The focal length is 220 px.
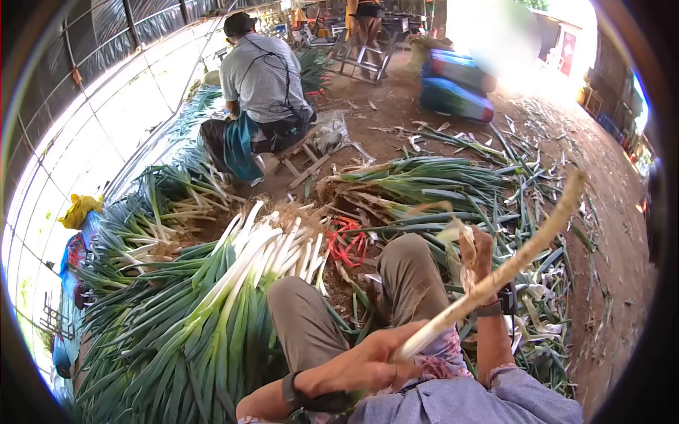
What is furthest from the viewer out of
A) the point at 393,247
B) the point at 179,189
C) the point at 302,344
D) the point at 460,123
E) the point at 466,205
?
the point at 460,123

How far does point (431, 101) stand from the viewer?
56.85 inches

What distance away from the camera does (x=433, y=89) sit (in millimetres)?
1378

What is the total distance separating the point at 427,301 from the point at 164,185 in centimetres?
164.4

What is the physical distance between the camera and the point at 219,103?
6.942 ft

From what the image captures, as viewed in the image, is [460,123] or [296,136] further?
[460,123]

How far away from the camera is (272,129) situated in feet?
2.95

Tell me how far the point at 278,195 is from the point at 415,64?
2369 mm

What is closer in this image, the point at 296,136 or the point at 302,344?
the point at 302,344

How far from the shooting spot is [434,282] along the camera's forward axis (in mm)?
400

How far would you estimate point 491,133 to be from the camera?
131.4cm

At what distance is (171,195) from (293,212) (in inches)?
40.10

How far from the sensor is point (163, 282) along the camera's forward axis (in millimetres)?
700

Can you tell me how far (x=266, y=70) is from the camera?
77.2 centimetres

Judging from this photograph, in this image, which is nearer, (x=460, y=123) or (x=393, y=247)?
(x=393, y=247)

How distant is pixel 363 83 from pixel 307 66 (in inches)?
27.71

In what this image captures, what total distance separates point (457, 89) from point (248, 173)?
1.60 metres

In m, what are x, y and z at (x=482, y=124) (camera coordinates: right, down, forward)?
(1.282, -0.763, 1.416)

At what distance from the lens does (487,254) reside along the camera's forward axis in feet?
1.00

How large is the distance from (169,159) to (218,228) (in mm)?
1181

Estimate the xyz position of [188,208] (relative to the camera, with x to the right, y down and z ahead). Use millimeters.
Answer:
(-893, -34, 1146)

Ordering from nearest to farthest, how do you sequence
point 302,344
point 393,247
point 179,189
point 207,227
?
point 302,344 < point 393,247 < point 207,227 < point 179,189

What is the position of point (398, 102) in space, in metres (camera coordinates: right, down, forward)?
(0.577, -0.966, 1.646)
